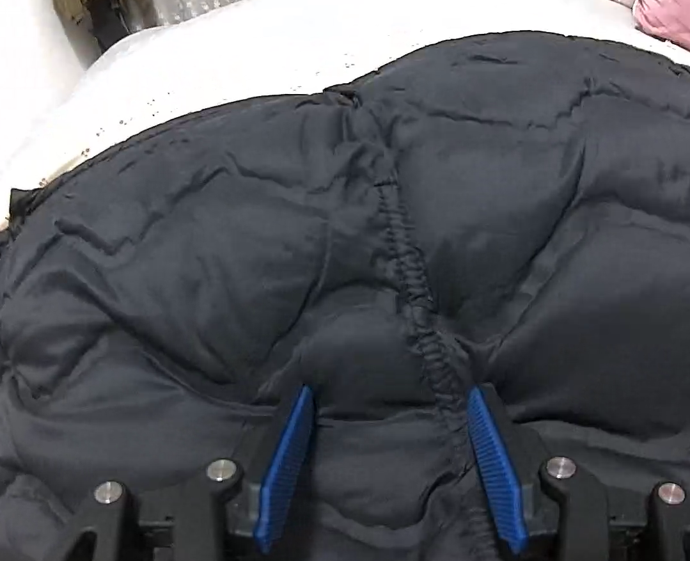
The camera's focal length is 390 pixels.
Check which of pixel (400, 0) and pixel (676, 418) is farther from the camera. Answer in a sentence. My answer is pixel (400, 0).
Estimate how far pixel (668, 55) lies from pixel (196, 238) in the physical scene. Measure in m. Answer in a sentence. I get 0.591 metres.
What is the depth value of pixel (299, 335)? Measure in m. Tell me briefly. 0.134 metres, roughly.
